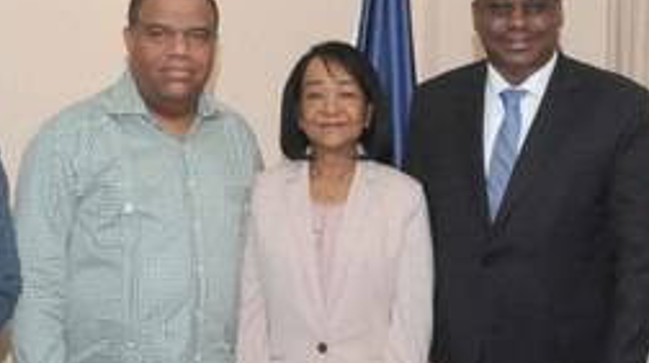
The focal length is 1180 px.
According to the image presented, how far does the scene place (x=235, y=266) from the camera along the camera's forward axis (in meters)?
2.48

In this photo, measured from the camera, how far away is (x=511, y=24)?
8.25 ft

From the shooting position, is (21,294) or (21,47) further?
(21,47)

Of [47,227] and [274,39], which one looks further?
[274,39]

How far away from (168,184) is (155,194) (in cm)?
3

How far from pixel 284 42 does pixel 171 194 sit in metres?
1.34

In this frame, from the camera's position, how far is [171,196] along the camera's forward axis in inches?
95.7

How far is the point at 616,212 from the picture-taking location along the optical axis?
95.3 inches

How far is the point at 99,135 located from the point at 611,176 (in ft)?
3.46

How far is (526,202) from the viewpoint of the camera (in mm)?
2422

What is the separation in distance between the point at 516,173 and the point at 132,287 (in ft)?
2.68

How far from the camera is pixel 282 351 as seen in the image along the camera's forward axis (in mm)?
2386

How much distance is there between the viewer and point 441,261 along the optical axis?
251cm

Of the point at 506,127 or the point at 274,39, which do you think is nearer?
the point at 506,127

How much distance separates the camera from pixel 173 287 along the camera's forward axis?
7.86 ft

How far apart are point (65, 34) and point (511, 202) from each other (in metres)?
1.53

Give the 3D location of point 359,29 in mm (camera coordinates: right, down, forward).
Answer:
(96, -404, 3177)

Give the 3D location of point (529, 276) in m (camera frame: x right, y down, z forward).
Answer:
(0.43, 0.20, 2.41)

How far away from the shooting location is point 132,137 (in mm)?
2453

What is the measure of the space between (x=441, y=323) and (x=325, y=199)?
37cm

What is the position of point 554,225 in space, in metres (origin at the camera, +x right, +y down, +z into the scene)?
(0.48, 0.09, 2.41)
